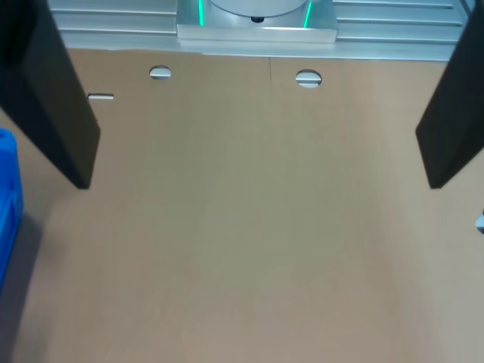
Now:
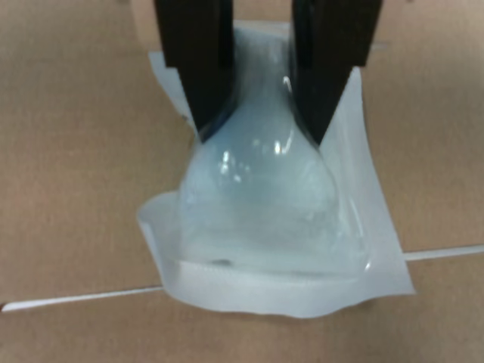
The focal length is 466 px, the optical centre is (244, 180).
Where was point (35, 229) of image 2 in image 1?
out of view
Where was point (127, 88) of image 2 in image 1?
out of view
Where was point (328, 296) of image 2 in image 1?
out of view
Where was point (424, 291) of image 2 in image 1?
out of view
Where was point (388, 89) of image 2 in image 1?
out of view
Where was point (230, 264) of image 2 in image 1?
out of view
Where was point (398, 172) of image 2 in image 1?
out of view
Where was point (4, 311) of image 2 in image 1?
out of view
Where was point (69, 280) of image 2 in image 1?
out of view
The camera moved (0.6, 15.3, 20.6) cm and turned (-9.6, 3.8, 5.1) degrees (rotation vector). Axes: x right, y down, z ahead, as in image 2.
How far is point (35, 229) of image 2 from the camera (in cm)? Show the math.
Same point in image 1: out of view, so can't triangulate
Depth ≈ 11.6 cm
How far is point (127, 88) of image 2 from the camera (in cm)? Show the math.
Same point in image 1: out of view, so can't triangulate
Depth ≈ 13.7 cm
